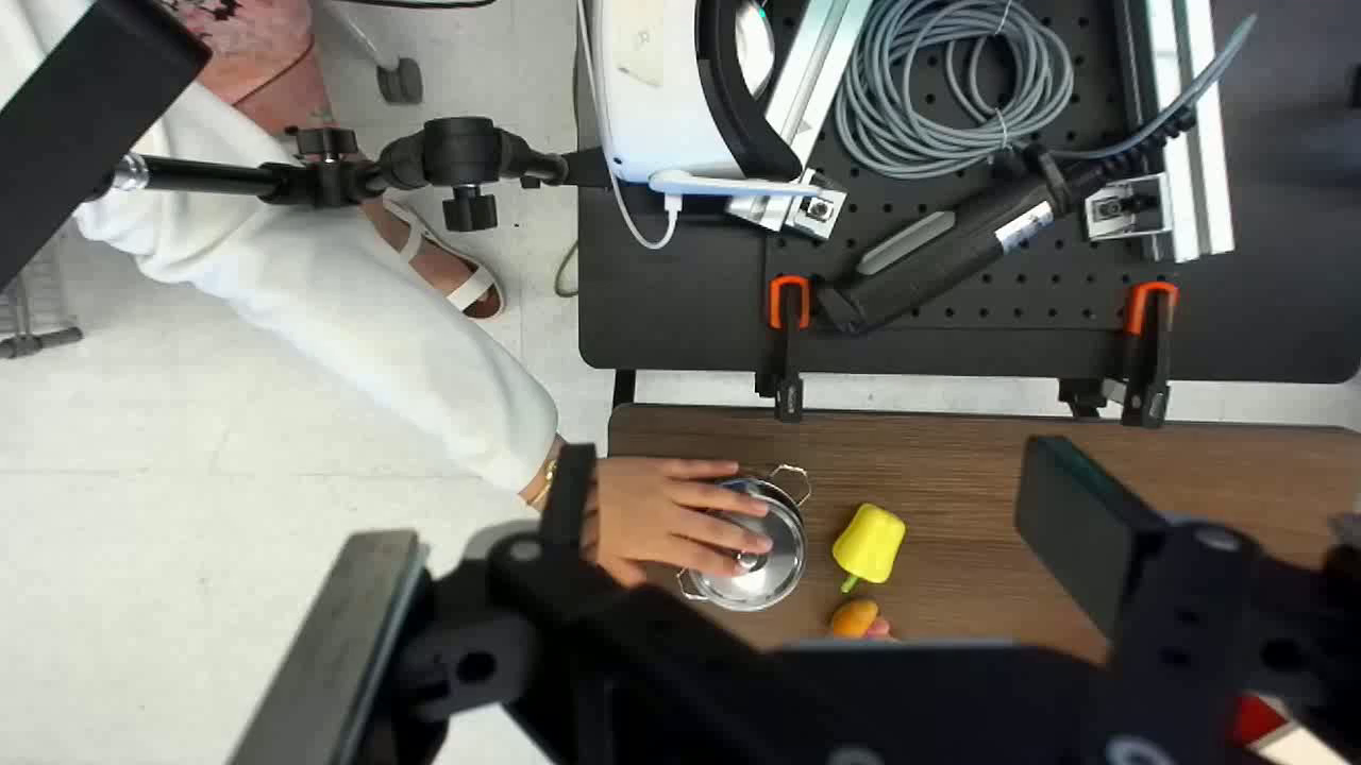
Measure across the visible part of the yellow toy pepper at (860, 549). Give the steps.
Physical size: about 4.8 cm
Edge pixels: (839, 537), (892, 567)
Size in the image = sqrt((892 - 839)^2 + (567 - 537)^2) = 61 px
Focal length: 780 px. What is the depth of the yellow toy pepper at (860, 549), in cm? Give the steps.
Distance = focal length * physical size / size in the image = 780 * 4.8 / 61 = 61.4 cm
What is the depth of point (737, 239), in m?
0.59
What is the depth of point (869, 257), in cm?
55.0
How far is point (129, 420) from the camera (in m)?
1.43
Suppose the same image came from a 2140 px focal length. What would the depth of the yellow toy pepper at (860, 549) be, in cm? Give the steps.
Distance = focal length * physical size / size in the image = 2140 * 4.8 / 61 = 168.4 cm
